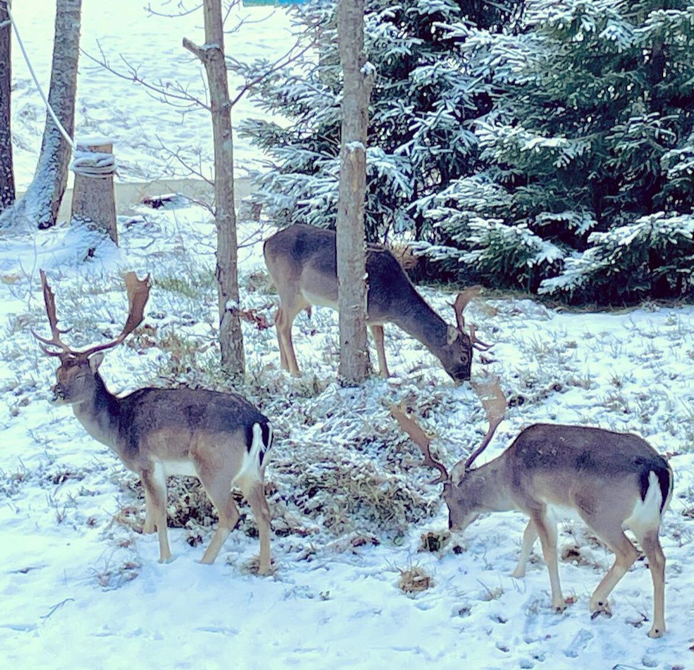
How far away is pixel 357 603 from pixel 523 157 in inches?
210

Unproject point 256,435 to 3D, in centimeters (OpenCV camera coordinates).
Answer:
(-45, 49, 489)

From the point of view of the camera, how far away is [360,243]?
6.73 m

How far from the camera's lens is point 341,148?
6.58 metres

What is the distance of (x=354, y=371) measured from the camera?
7.00 metres

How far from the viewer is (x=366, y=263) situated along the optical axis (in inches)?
299

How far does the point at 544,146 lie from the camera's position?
338 inches

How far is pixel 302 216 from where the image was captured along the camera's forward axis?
1010cm

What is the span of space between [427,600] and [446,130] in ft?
21.4

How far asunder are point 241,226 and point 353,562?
9.45 meters

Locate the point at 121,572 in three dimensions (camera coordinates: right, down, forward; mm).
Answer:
(-1127, 1187, 4941)

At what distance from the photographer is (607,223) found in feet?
30.1

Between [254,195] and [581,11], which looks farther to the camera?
[254,195]

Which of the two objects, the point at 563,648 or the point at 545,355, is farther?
the point at 545,355

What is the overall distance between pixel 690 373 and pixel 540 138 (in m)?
2.58

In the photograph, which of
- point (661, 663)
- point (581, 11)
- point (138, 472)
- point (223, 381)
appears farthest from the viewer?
point (581, 11)

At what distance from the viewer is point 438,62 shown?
32.8ft

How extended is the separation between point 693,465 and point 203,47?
13.4ft

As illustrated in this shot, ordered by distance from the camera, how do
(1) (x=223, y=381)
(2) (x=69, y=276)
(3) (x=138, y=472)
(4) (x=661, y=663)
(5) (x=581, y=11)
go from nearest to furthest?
1. (4) (x=661, y=663)
2. (3) (x=138, y=472)
3. (1) (x=223, y=381)
4. (5) (x=581, y=11)
5. (2) (x=69, y=276)

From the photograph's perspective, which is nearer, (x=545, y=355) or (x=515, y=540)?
(x=515, y=540)

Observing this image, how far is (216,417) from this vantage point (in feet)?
16.1

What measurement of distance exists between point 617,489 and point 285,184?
6.65m

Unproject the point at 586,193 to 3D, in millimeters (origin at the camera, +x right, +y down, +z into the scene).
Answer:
(2221, -1312, 9164)
